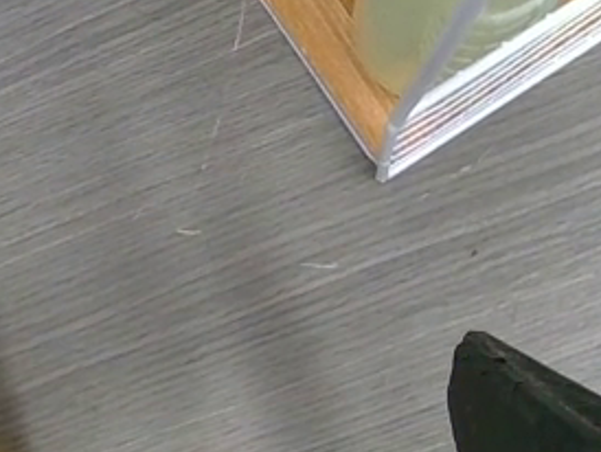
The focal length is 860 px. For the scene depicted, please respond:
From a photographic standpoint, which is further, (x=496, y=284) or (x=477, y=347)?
(x=496, y=284)

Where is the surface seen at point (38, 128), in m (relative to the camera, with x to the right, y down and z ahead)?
(-0.097, -0.036, 0.312)

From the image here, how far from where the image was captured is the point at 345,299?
11.82 inches

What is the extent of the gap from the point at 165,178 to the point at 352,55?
3.08 inches

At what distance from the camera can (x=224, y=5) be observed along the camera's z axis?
314 millimetres

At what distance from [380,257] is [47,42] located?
14.6cm

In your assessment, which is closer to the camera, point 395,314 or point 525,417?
point 525,417

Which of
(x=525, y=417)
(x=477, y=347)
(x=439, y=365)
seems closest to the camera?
(x=525, y=417)

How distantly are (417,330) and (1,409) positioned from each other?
5.94 inches

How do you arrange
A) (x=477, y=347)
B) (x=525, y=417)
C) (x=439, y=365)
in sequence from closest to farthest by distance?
(x=525, y=417)
(x=477, y=347)
(x=439, y=365)

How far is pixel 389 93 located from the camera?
0.295 metres

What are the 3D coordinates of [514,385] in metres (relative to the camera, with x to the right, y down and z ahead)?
(0.029, 0.022, 0.120)

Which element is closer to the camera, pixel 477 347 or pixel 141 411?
pixel 477 347

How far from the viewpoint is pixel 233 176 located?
1.006 feet

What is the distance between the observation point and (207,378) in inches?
11.76

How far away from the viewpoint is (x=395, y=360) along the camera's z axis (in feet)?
0.976

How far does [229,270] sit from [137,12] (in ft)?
0.335

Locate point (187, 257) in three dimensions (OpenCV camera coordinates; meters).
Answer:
(-0.040, 0.011, 0.304)

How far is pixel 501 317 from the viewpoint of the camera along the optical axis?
0.977 ft

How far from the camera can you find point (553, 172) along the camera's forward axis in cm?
30.3

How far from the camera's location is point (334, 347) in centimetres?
29.8

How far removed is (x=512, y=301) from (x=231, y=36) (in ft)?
0.445

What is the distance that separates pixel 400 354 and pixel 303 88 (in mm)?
99
